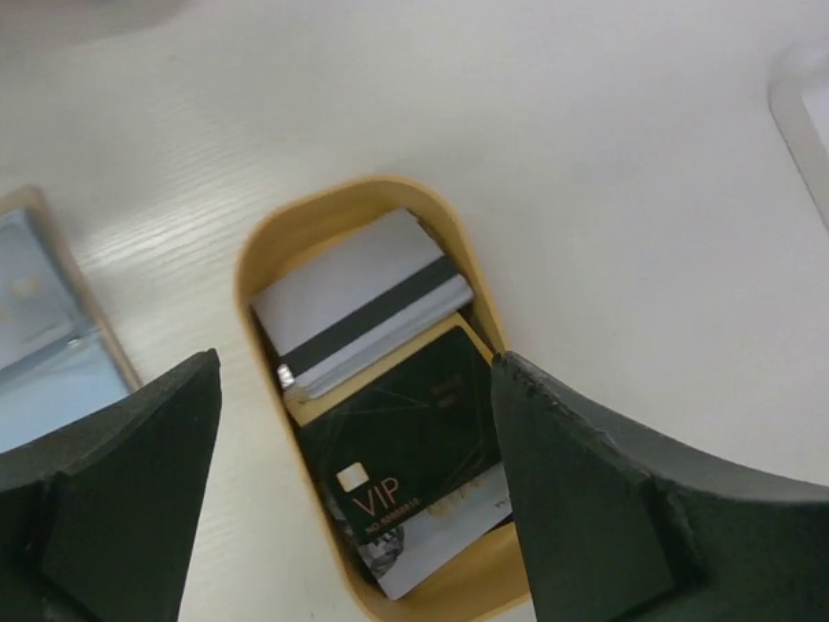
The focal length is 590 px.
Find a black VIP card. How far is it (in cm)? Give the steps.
Position in the image: (400, 443)
Edge pixels: (375, 378), (448, 493)
Span in pixels = √((448 - 375)² + (493 - 378)²) = 136 px
Actual span ≈ 5.6 cm
Distance = focal length × actual span / span in pixels = 590 × 5.6 / 136 = 24.3 cm
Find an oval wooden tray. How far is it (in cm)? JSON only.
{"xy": [477, 587], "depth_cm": 25.8}
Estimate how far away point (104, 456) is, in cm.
8.2
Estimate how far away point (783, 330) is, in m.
0.307
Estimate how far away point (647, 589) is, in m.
0.068
